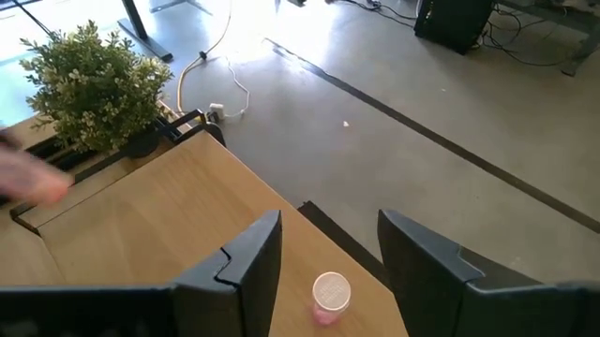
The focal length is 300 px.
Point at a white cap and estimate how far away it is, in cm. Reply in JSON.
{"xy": [332, 285], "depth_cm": 21.1}
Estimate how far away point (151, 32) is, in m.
2.360
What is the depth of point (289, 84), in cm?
201.7
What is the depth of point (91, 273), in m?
0.270
